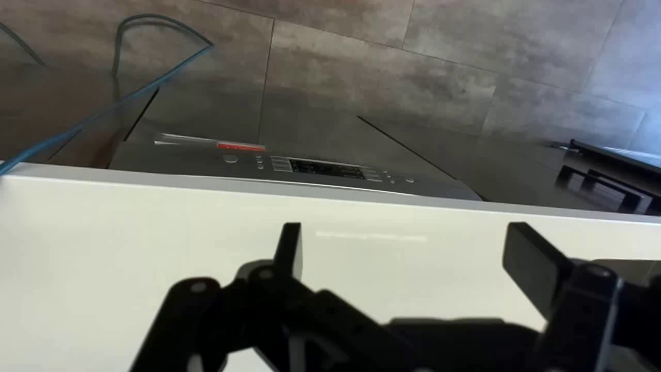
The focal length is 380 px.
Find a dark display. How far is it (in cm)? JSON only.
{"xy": [301, 166], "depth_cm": 59.2}
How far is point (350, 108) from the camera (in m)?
1.382
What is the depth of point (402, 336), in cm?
8.7
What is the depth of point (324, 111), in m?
1.243
